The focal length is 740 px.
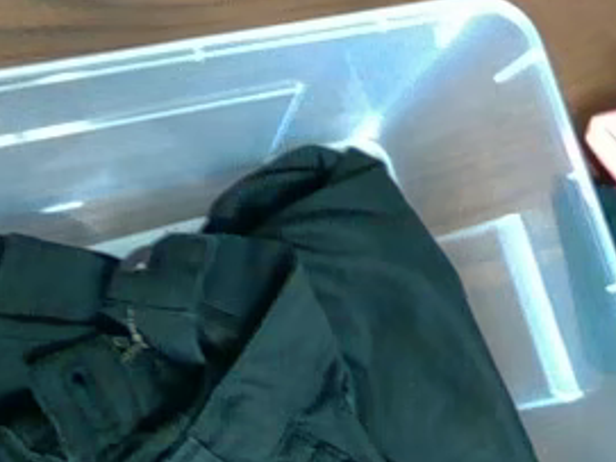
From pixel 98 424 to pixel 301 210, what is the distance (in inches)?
5.55

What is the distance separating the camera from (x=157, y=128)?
0.325 meters

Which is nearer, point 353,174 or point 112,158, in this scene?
point 112,158

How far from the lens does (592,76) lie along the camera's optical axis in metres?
0.527

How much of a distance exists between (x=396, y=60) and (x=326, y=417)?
0.539 ft

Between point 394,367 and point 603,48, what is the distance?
0.312 meters

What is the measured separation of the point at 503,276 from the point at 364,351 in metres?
0.076

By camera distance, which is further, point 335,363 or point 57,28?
point 57,28

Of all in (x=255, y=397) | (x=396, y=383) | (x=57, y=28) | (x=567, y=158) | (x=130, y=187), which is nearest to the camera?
(x=255, y=397)

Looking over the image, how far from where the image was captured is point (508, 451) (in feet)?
1.136

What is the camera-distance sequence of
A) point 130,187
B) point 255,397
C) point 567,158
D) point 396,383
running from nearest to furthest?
point 255,397 → point 567,158 → point 396,383 → point 130,187

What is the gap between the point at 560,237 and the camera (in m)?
0.334

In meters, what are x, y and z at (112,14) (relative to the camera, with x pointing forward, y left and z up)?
(0.422, 0.113, 0.123)

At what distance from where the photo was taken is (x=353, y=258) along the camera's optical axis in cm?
36.0

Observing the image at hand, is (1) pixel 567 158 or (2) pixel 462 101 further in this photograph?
(2) pixel 462 101

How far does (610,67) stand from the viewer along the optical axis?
53.4 centimetres

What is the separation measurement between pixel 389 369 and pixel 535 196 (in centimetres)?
10.3

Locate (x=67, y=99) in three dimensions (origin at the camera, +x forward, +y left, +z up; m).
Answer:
(0.276, 0.092, 0.050)

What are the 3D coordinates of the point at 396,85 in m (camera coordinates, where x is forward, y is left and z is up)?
(0.373, -0.042, 0.071)

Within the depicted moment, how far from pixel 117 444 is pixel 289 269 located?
0.107 m

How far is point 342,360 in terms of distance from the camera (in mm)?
332

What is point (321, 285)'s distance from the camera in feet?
1.151

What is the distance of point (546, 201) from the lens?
338 millimetres
